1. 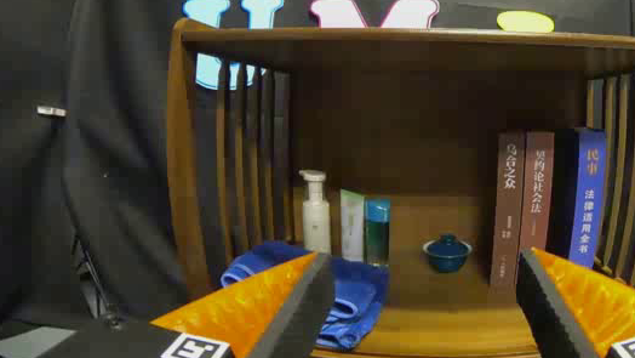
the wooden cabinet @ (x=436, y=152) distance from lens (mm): 657
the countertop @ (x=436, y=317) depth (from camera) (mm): 465
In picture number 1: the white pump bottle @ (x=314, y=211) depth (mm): 621
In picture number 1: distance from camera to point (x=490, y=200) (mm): 642
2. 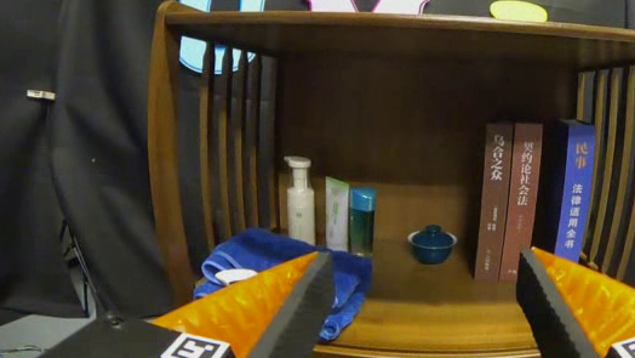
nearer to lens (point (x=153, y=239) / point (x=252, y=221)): point (x=252, y=221)
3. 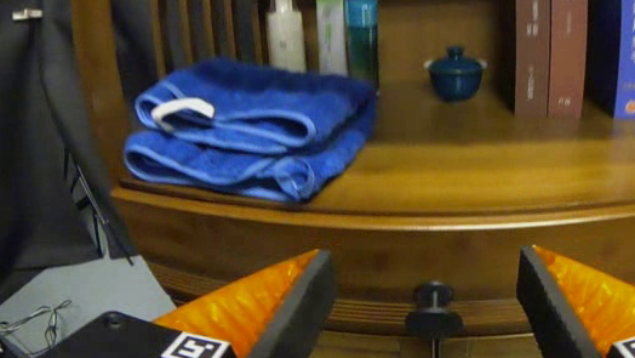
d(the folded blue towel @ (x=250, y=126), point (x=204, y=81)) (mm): 91
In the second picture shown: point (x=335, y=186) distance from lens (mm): 619
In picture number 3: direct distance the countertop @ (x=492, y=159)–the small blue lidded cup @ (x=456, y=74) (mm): 160
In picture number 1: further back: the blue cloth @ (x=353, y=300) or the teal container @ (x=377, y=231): teal container
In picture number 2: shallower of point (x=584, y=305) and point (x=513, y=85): point (x=584, y=305)
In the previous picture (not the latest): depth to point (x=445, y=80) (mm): 618
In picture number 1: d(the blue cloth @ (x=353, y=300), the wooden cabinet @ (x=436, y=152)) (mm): 351
